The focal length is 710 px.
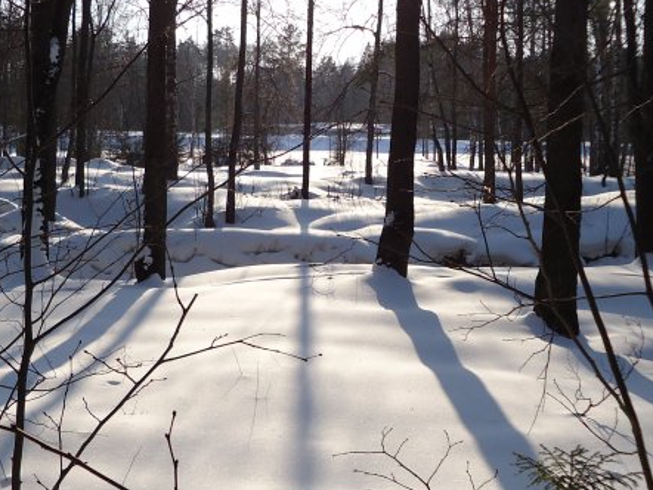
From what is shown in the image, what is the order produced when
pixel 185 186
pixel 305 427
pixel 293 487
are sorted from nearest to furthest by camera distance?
pixel 293 487 → pixel 305 427 → pixel 185 186

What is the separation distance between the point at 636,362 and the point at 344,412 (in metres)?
2.32

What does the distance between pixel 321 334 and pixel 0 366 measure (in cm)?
237

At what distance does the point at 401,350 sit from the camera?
518 centimetres

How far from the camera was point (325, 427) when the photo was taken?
3.87 metres

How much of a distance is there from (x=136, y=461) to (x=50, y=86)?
3.71 m

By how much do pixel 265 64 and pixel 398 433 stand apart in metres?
26.3

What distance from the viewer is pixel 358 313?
6080mm

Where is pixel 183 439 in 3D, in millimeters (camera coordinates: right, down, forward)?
(-760, 1029, 3755)

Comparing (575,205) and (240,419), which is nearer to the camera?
(240,419)

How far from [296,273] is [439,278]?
1.59 meters

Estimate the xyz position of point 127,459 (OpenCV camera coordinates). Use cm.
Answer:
(-101, 109, 356)

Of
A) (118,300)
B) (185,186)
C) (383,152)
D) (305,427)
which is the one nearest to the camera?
(305,427)

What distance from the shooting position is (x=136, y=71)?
30706 millimetres

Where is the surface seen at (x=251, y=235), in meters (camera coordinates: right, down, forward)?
(-1.37, -0.17, 12.90)

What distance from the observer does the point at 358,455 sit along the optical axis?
3593 mm

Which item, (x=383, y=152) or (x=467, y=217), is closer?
(x=467, y=217)

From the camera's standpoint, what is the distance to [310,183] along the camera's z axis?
23585 millimetres

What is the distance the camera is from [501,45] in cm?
156

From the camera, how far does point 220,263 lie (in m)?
12.2

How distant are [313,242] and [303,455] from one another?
31.3ft

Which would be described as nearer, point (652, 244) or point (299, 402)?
point (299, 402)

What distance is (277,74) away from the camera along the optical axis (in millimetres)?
26946
